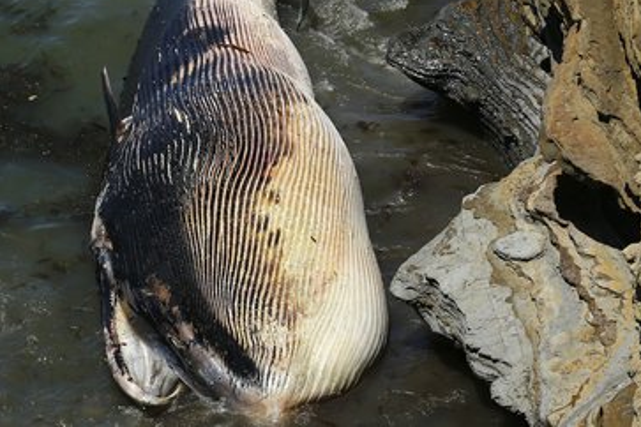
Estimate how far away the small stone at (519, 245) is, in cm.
613.3
